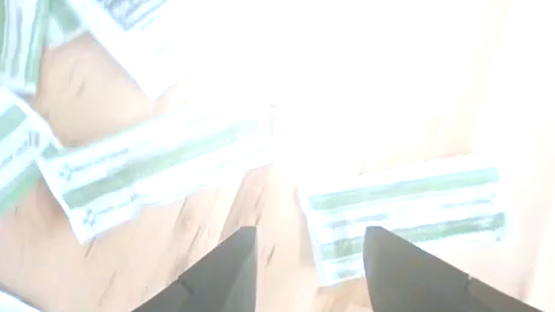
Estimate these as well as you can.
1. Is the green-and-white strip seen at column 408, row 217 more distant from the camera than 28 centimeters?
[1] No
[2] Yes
[1] No
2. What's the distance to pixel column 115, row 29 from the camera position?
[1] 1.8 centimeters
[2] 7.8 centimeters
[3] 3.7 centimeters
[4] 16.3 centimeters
[4] 16.3 centimeters
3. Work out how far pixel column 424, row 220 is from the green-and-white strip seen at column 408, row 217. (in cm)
0.7 centimeters
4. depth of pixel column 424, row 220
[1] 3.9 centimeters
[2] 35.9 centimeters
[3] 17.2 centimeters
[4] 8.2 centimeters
[3] 17.2 centimeters
